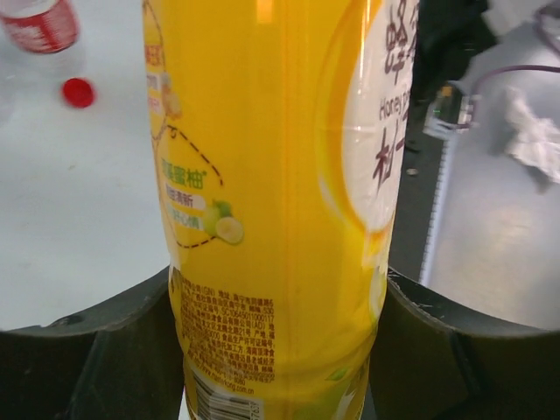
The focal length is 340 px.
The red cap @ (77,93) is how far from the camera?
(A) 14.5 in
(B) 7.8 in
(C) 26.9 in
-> (A) 14.5 in
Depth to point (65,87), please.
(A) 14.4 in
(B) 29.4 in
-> (A) 14.4 in
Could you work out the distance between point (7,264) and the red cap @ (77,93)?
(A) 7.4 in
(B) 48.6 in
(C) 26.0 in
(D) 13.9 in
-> (A) 7.4 in
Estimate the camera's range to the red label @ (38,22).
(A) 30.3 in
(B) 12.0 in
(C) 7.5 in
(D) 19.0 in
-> (B) 12.0 in
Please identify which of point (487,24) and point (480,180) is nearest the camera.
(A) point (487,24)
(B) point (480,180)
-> (A) point (487,24)
